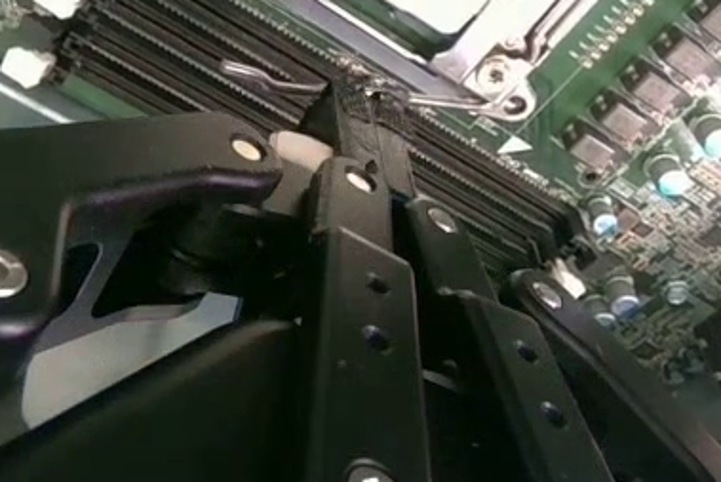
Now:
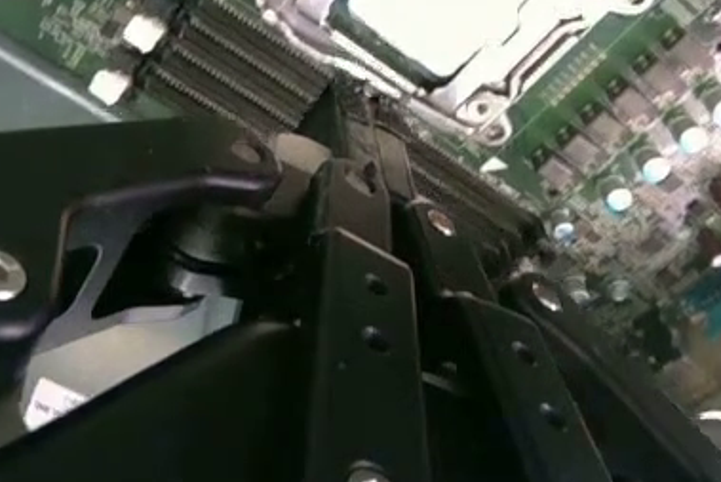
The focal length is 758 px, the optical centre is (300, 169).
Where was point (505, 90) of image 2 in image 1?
[524, 51]
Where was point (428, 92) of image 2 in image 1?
[429, 58]
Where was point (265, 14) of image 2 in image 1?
out of view
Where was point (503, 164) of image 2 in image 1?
[526, 145]
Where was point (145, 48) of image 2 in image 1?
[63, 14]
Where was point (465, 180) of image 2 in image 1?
[479, 166]
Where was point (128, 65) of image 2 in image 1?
[44, 37]
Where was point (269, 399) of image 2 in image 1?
on the gripper
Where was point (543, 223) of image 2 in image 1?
[579, 215]
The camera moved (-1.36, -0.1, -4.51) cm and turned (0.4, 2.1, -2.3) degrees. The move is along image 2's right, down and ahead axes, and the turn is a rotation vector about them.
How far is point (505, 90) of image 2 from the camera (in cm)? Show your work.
Same point in image 1: (524, 51)
Lens distortion: small
Without the rotation = (524, 51) rotated by (-0.4, -2.1, 2.3) degrees = (498, 66)
Parallax in y = 66 - 90 = -24 px
Pixels from centre = 66 - 169 = -103 px
Depth = (focal length * move down - pixels from centre * move ahead) / parallax = (758 * (-0.1) - (-103) * (-4.51)) / (-24) = (-75.8 - 464.53) / (-24) = -540.33 / (-24) = 22.5 cm
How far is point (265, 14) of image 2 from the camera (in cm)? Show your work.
Same point in image 1: out of view, so can't triangulate
Depth by eye: about 21.2 cm
